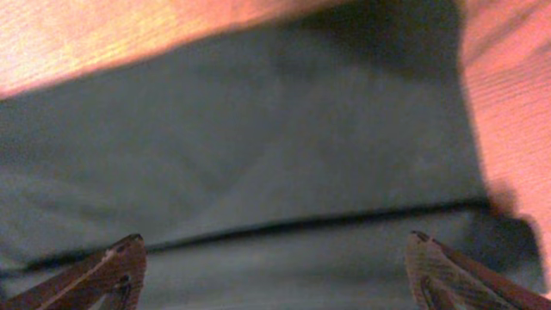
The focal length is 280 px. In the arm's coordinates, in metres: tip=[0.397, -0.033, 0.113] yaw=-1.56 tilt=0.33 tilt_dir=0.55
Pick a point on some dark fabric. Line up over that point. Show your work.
Dark fabric: at (291, 121)
Going straight down, the gripper lands at: (302, 176)
Gap right in the image ≈ -0.009 m
Gap up in the image ≈ 0.041 m
Image right, in the arm's axes = (cos(yaw), sin(yaw)) = (cos(-1.56), sin(-1.56)) = (0.011, -1.000)
Image up, in the arm's axes = (-sin(yaw), cos(yaw)) = (1.000, 0.011)
Move = gap right · image right + gap up · image up = -0.009 · (0.011, -1.000) + 0.041 · (1.000, 0.011) = (0.041, 0.009) m
Target = tip + move = (0.397, -0.033) + (0.041, 0.009) = (0.438, -0.024) m
Distance to move = √(0.041² + 0.009²) = 0.042 m
Lined up already (within 0.02 m)? 0.042 ≥ 0.02, so no
